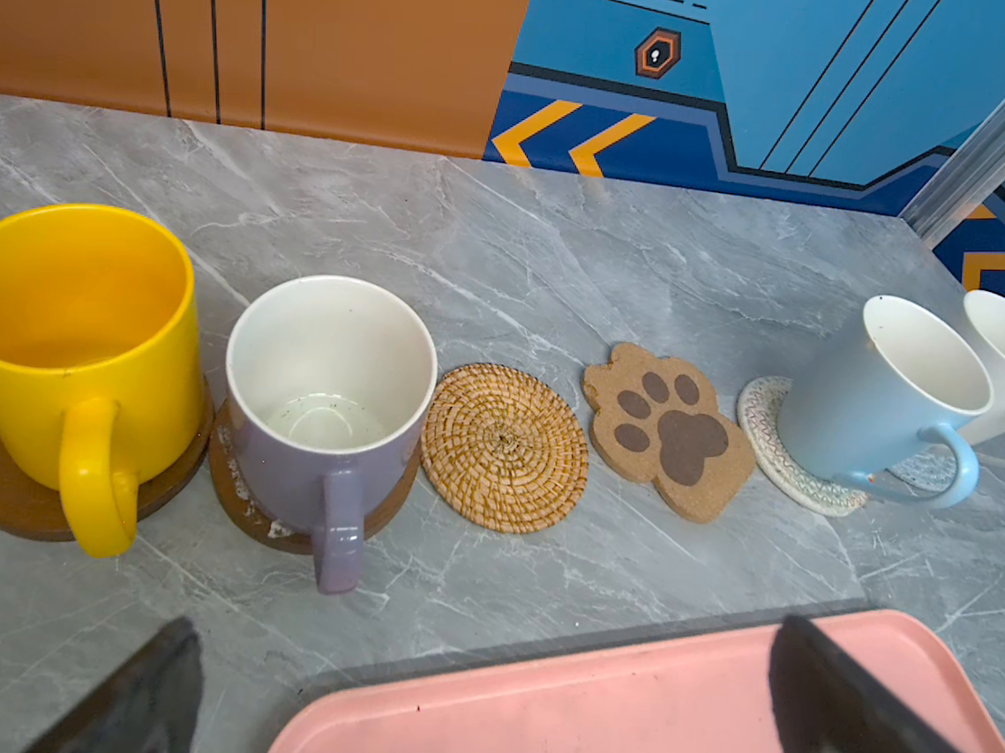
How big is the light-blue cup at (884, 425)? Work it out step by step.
Real size ≈ 12.0 cm
Opposite edges: (865, 490), (922, 307)
Size in the image = √((922 - 865)² + (490 - 307)²) = 192 px
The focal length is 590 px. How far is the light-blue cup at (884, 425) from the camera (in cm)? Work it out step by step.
Depth = focal length × real size / size in the image = 590 × 12.0 / 192 = 36.9 cm
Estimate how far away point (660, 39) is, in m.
0.534
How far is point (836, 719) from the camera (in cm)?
7.7
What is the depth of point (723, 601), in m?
0.340
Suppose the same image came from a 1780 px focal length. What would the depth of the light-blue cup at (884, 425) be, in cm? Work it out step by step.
Depth = focal length × real size / size in the image = 1780 × 12.0 / 192 = 111.2 cm
